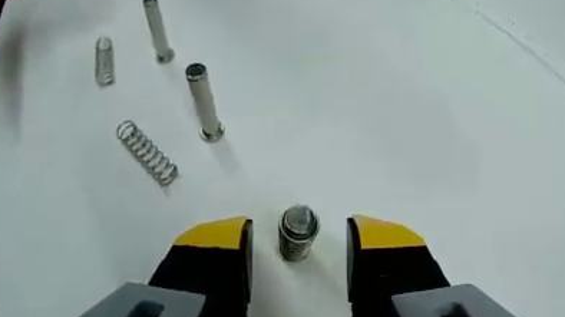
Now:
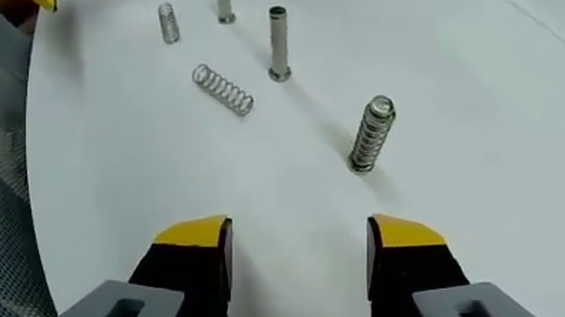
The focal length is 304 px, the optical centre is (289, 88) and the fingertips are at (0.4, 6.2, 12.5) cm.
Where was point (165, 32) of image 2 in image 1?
[99, 72]
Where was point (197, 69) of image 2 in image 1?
[122, 125]
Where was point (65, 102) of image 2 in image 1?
[5, 146]
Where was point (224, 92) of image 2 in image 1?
[148, 156]
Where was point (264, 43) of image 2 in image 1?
[189, 102]
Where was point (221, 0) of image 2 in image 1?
[156, 38]
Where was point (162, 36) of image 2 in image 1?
[95, 77]
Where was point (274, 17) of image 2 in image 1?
[192, 80]
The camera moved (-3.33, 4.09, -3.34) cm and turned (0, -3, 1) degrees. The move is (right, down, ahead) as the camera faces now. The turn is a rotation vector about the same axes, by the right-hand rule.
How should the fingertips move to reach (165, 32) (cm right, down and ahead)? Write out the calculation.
Same point in image 1: (99, 72)
Lens distortion: too large to triangulate
Depth by eye ~ 26.1 cm
Right of the camera ~ -11.4 cm
Down from the camera ~ -5.2 cm
From the fingertips = (right, down, depth) - fingertips = (-11.4, -5.2, 26.1) - (0.4, 6.2, 12.5) = (-11.8, -11.4, 13.6) cm
Would closing now pinch that exact spot? no
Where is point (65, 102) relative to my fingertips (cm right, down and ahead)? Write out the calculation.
Same point in image 1: (5, 146)
Lens distortion: too large to triangulate
Depth by eye ~ 21.0 cm
Right of the camera ~ -19.3 cm
Down from the camera ~ 1.2 cm
From the fingertips = (right, down, depth) - fingertips = (-19.3, 1.2, 21.0) - (0.4, 6.2, 12.5) = (-19.7, -5.0, 8.5) cm
Would closing now pinch that exact spot? no
